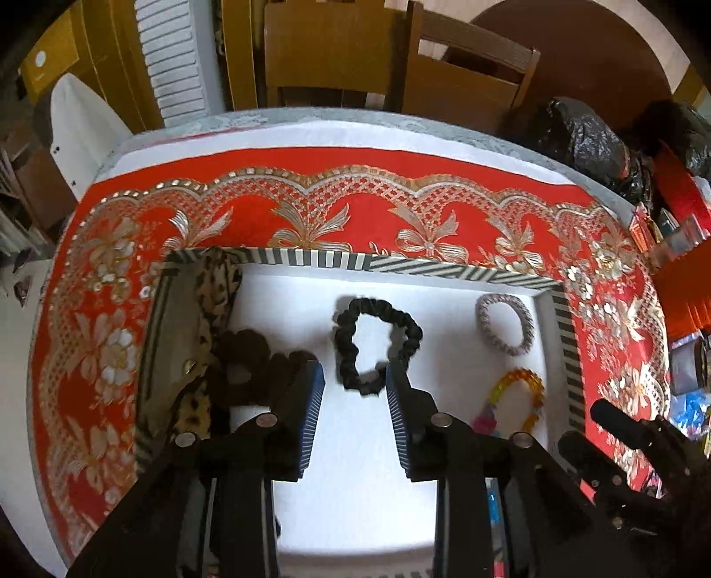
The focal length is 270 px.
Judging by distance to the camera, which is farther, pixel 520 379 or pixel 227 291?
pixel 520 379

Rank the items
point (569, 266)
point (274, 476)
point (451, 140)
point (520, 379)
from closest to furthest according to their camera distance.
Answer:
1. point (274, 476)
2. point (520, 379)
3. point (569, 266)
4. point (451, 140)

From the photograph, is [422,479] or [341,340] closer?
[422,479]

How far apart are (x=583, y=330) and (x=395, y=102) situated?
674 millimetres

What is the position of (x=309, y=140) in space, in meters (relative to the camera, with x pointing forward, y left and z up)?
(0.275, 0.053, 0.182)

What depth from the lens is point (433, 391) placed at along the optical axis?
0.18m

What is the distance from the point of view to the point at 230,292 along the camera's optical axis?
0.17 metres

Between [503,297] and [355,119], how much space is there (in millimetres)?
280

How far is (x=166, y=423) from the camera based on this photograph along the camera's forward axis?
104 mm

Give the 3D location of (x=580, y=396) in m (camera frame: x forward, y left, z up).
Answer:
(0.161, -0.190, -0.083)

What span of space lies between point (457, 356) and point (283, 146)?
0.28 meters

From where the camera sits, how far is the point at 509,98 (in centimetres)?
52.7

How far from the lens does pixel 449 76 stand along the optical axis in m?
0.48

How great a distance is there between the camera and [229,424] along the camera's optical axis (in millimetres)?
154

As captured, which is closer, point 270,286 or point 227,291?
point 227,291

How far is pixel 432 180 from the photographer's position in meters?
0.27

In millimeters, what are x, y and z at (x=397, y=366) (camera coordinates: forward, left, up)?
(118, -18, -30)

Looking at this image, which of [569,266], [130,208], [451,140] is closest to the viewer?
[130,208]

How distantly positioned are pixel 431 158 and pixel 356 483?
33.5cm

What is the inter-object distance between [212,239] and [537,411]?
0.32m

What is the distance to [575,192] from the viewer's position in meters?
0.31

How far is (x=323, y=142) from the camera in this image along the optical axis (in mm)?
275

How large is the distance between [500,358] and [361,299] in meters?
0.12
